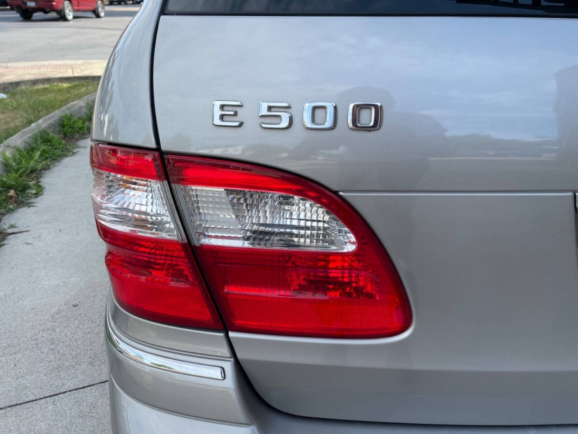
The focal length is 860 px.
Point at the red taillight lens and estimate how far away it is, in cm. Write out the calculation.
Pixel: (287, 253)
Opposite edges: (167, 167), (405, 329)
Span in pixels = √((405 - 167)² + (329 - 167)²) = 288 px
Real span ≈ 30.8 cm
Distance from the camera = focal length × real span / span in pixels = 860 × 30.8 / 288 = 92.0 cm
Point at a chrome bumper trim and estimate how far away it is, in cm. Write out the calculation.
Pixel: (163, 360)
Opposite edges: (109, 341), (224, 378)
Span in pixels = √((224 - 109)² + (378 - 341)²) = 121 px
Real span ≈ 13.6 cm
Distance from the camera = focal length × real span / span in pixels = 860 × 13.6 / 121 = 96.7 cm
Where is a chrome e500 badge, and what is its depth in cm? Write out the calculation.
Pixel: (307, 115)
Opposite edges: (212, 113), (383, 116)
Span in pixels = √((383 - 212)² + (116 - 113)²) = 171 px
Real span ≈ 17.4 cm
Distance from the camera = focal length × real span / span in pixels = 860 × 17.4 / 171 = 87.5 cm
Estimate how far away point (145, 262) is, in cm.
96.6
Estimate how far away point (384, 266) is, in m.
0.914
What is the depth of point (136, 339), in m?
0.991
